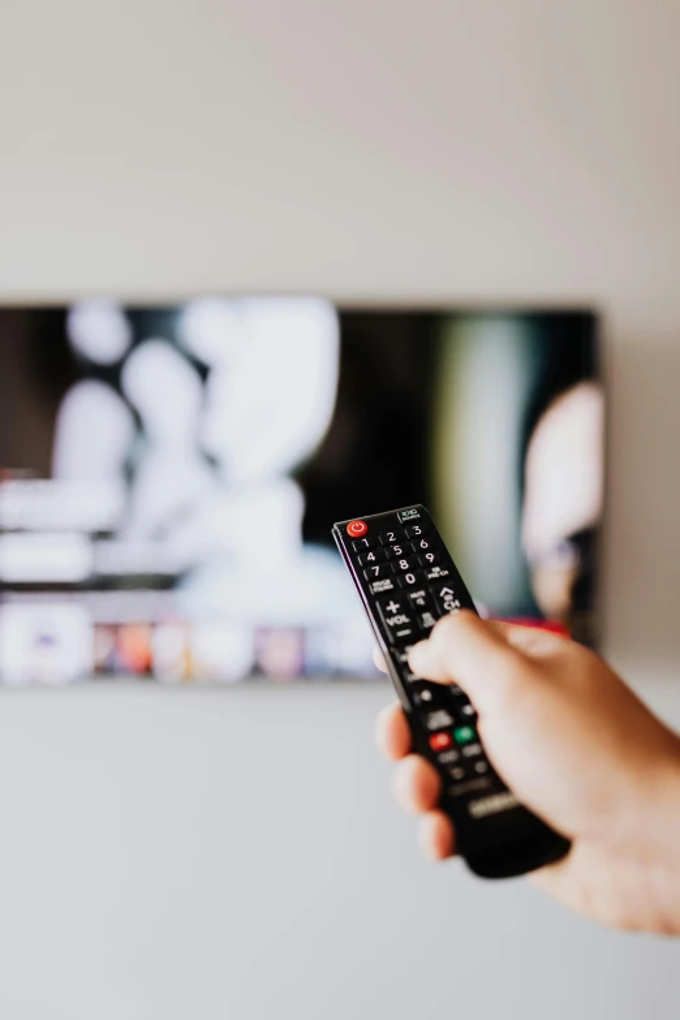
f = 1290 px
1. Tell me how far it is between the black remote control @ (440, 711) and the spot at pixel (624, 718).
8.4 centimetres.
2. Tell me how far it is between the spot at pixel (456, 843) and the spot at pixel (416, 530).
16.6 centimetres.
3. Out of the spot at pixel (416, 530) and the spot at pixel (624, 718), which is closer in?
The spot at pixel (624, 718).
